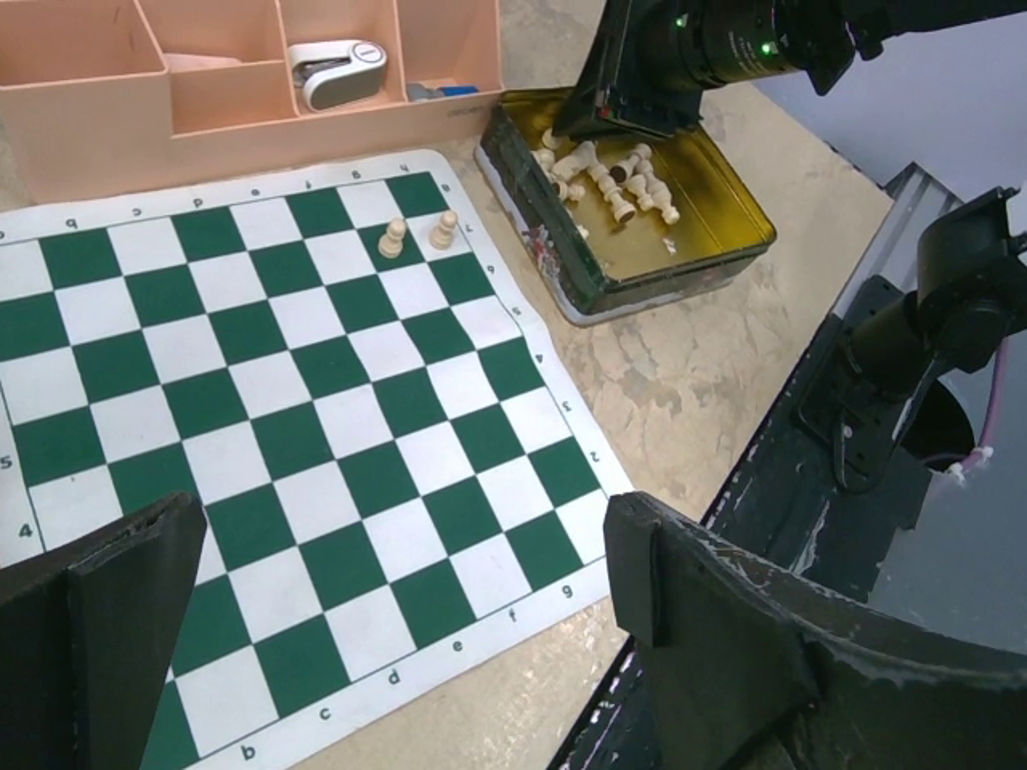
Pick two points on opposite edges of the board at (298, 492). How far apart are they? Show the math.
Physical size ≈ 33.3 cm
Edges: (139, 195), (410, 700)
Size in pixels = √((410 − 139)² + (700 − 195)²) = 573 px
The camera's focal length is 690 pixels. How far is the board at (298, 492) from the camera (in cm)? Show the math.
Distance from the camera = focal length × physical size / size in pixels = 690 × 33.3 / 573 = 40.1 cm
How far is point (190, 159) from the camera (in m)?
0.423
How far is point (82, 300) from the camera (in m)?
0.383
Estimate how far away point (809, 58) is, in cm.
35.0
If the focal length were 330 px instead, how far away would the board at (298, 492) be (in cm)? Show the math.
Distance from the camera = focal length × physical size / size in pixels = 330 × 33.3 / 573 = 19.2 cm
